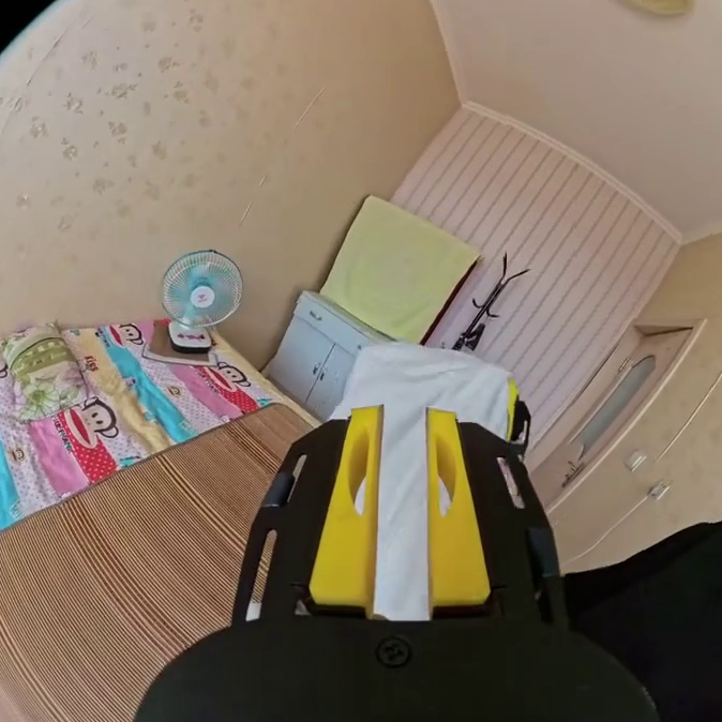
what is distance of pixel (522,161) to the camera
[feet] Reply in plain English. 6 ft.
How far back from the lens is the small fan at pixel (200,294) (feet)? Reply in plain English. The depth is 4 ft.
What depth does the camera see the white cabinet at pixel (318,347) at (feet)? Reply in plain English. 7 ft.
